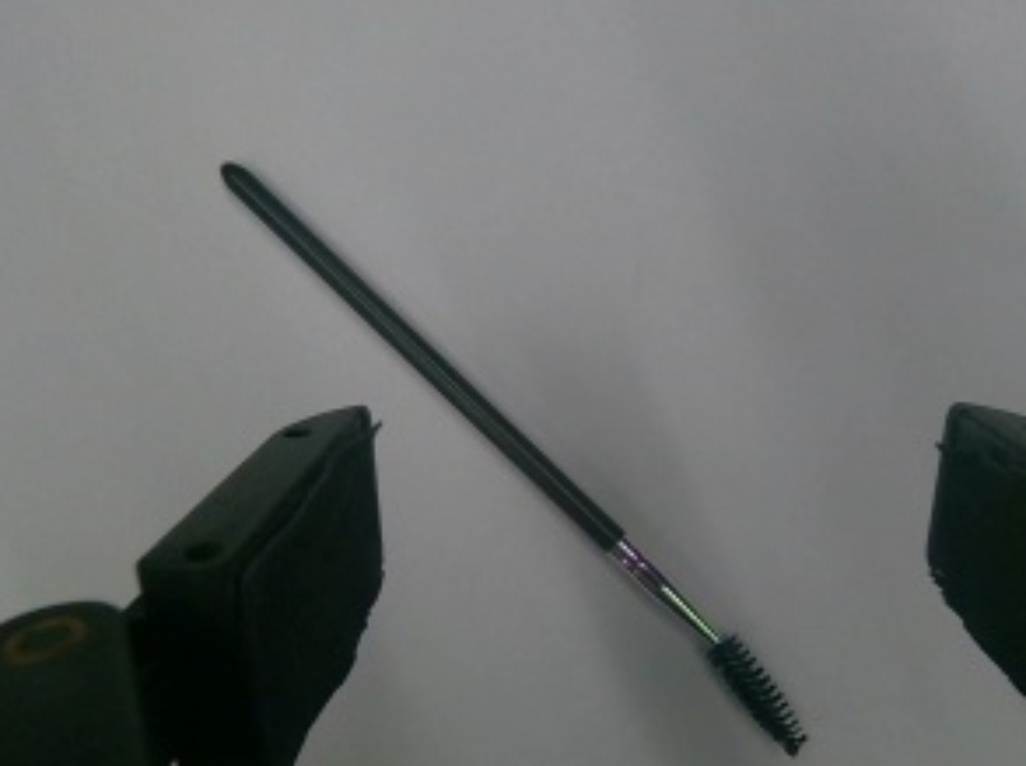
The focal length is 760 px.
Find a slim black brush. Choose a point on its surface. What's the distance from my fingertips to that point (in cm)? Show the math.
Where the fingertips would meet: at (647, 442), depth ~ 11.2 cm
Slim black brush: at (730, 655), depth ~ 16.0 cm
Forward = object depth - fingertip depth = 16.0 - 11.2 = 4.8 cm
Right of the fingertips ~ 2.1 cm
Down from the fingertips ~ 4.8 cm
Straight-line distance = sqrt(forward**2 + right**2 + down**2) = sqrt(4.8**2 + 2.1**2 + 4.8**2) = 7.1 cm
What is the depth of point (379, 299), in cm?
16.5
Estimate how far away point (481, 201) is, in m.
0.17
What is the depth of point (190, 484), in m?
0.17
